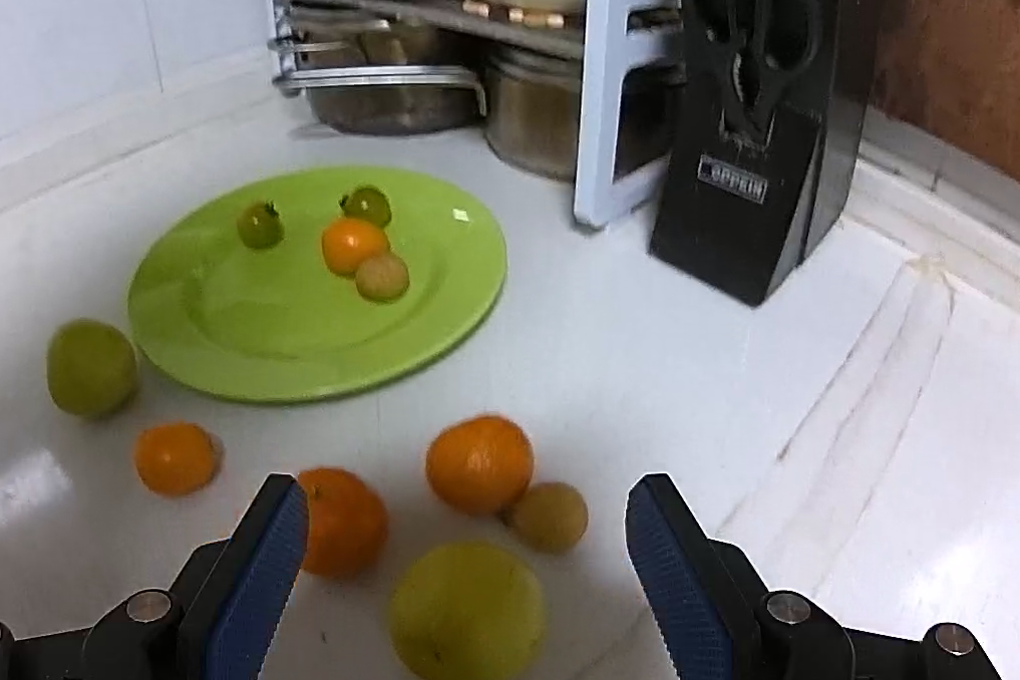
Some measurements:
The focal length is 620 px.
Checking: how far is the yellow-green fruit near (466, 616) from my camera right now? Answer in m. The camera is 0.162 m from the yellow-green fruit near (466, 616).
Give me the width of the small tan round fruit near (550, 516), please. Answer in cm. Probably around 2.7 cm.
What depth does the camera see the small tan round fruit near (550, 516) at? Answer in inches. I'd estimate 8.4 in.
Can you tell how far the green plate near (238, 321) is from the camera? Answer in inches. Depth: 12.8 in.
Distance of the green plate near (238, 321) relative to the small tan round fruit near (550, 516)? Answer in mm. Looks like 204 mm.
